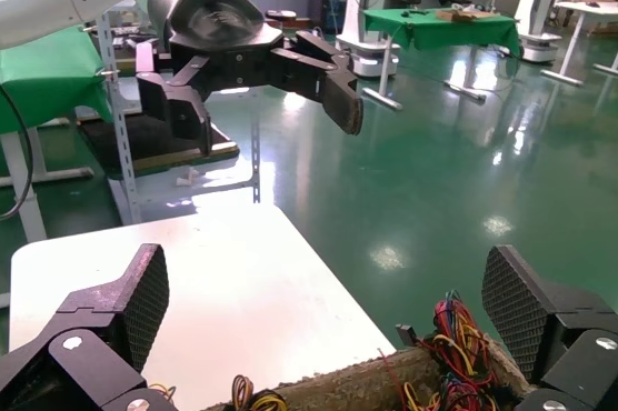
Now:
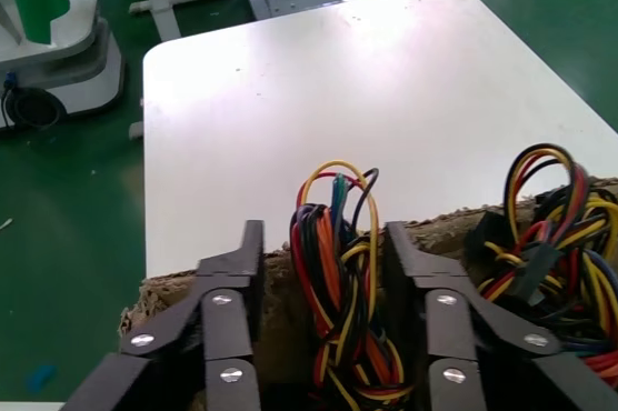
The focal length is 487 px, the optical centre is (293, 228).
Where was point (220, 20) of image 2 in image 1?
[80, 200]
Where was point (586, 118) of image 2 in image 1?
[351, 311]
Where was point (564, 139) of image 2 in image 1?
[337, 327]
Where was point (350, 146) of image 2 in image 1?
[187, 335]
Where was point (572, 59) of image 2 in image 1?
[376, 242]
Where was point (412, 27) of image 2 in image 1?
[238, 238]
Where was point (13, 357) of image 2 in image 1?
out of view
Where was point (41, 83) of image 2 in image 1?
out of view
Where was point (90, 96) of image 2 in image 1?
out of view
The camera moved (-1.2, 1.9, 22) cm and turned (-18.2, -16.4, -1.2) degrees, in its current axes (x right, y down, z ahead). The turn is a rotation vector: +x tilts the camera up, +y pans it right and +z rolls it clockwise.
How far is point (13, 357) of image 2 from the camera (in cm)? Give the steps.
In image 1: out of view, so can't triangulate
Estimated depth ≈ 130.1 cm
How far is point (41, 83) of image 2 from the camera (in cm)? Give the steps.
In image 1: out of view, so can't triangulate
Estimated depth ≈ 176.3 cm
